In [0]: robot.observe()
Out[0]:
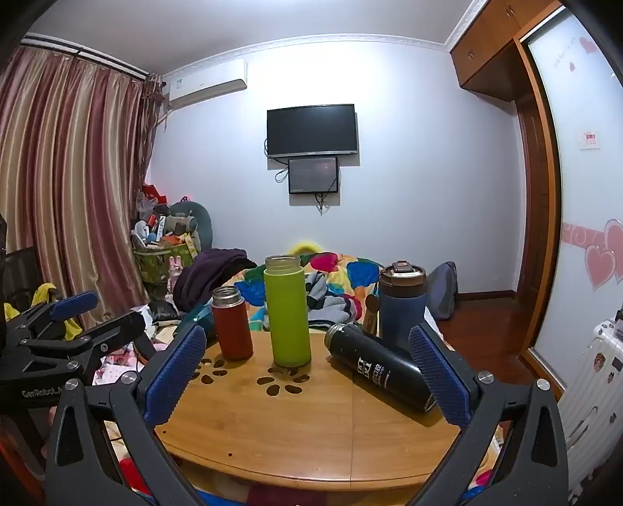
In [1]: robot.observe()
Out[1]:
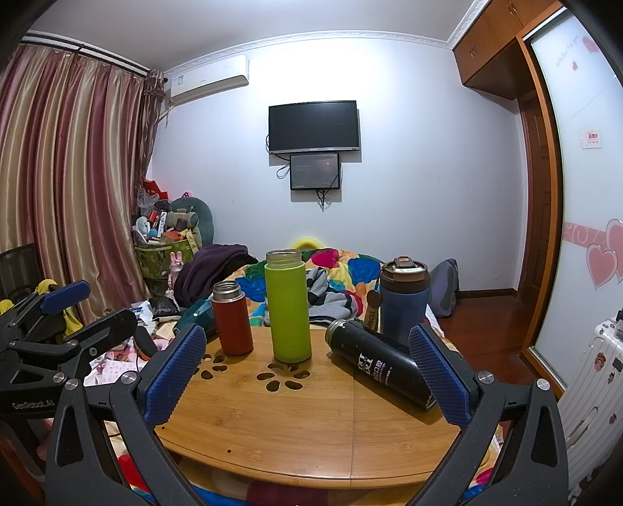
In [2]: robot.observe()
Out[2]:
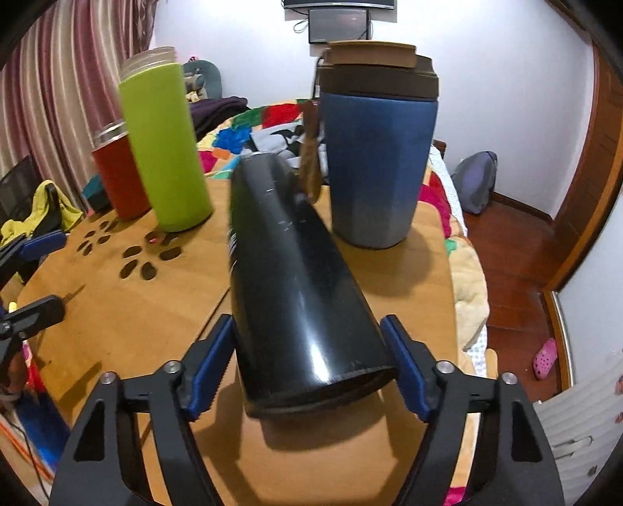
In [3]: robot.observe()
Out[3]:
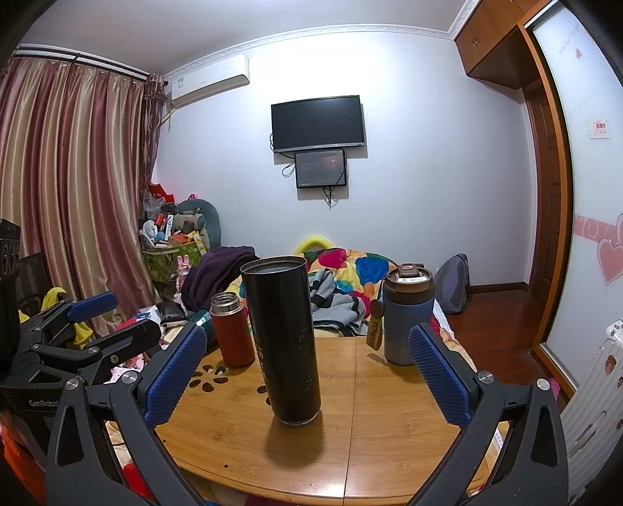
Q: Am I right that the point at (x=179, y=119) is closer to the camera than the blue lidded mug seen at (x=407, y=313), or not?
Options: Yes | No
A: No
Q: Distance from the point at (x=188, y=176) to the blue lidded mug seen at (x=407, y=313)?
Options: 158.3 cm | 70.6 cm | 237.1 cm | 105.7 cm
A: 237.1 cm
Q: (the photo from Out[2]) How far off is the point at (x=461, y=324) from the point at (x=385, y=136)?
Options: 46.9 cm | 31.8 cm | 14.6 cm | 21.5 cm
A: 31.8 cm
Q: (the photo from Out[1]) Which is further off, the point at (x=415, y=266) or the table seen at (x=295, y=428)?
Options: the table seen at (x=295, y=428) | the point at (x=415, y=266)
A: the point at (x=415, y=266)
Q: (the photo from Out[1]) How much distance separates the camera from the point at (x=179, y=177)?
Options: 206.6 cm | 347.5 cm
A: 206.6 cm
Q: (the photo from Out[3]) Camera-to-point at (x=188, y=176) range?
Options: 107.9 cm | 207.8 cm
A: 207.8 cm
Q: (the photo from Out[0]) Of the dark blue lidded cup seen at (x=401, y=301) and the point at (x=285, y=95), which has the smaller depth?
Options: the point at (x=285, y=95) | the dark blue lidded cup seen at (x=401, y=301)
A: the dark blue lidded cup seen at (x=401, y=301)
